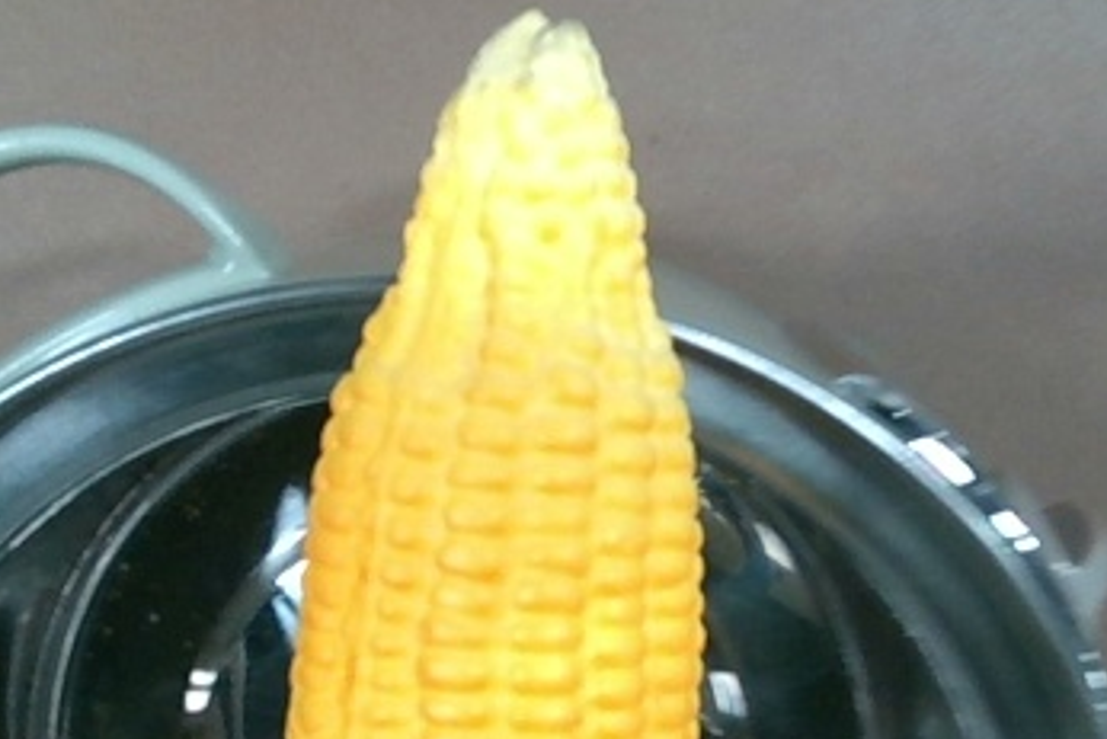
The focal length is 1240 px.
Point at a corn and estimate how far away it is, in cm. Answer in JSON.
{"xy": [500, 641], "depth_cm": 11.7}
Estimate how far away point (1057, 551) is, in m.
0.320
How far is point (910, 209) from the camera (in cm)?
30.4
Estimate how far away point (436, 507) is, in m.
0.117
